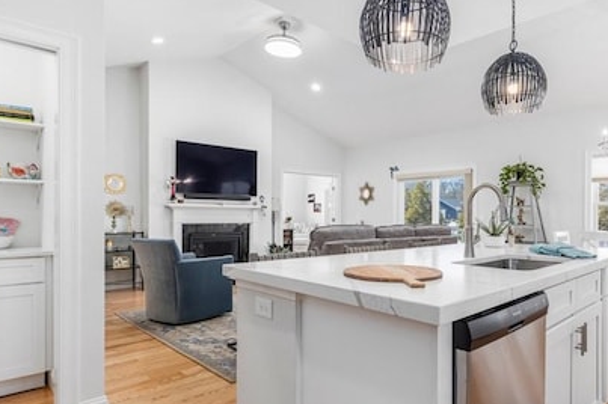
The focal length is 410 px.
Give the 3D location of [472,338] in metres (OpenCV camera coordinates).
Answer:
(0.47, 0.38, 1.07)

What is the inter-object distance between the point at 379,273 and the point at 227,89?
6478 mm

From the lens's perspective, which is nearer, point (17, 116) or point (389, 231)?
point (17, 116)

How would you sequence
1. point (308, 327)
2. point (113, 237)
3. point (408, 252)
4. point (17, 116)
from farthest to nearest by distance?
point (113, 237)
point (17, 116)
point (408, 252)
point (308, 327)

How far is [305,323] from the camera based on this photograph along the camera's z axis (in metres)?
1.52

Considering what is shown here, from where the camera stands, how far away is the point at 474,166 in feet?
22.1

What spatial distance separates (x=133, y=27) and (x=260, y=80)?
2.60 m

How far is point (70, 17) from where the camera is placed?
242cm

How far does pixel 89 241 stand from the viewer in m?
2.42

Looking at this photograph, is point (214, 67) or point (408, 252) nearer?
point (408, 252)

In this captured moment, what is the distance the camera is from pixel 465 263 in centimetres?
193

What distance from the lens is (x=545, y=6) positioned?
277cm

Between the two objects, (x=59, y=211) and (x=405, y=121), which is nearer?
(x=59, y=211)

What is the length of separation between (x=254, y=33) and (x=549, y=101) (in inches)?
169

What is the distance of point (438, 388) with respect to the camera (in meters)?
1.06

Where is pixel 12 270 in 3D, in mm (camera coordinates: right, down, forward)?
(-1702, 421, 2771)

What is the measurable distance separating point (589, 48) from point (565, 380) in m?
4.29

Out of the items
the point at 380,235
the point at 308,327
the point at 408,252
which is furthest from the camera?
the point at 380,235

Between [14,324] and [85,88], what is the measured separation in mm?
1497

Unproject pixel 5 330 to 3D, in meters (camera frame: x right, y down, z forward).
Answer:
(-1.73, 0.77, 2.74)

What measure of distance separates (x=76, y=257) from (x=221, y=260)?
7.17ft

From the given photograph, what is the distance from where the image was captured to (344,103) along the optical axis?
7367 millimetres

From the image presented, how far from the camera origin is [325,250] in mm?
4261
